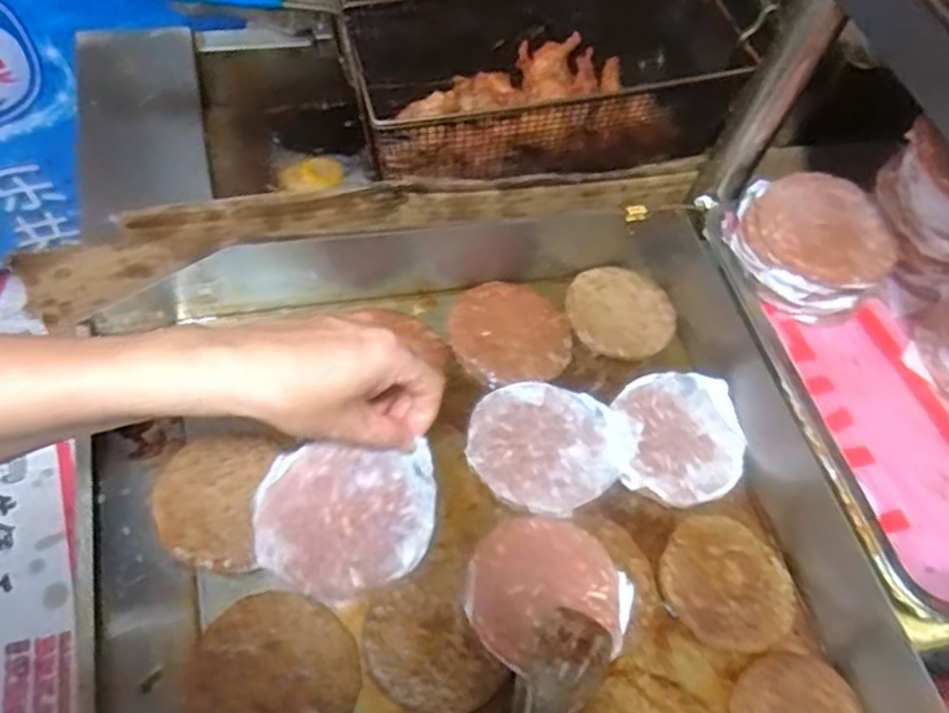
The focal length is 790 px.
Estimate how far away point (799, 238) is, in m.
0.570
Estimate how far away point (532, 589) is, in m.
0.508
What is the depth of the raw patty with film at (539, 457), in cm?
58.6
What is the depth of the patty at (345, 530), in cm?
48.2
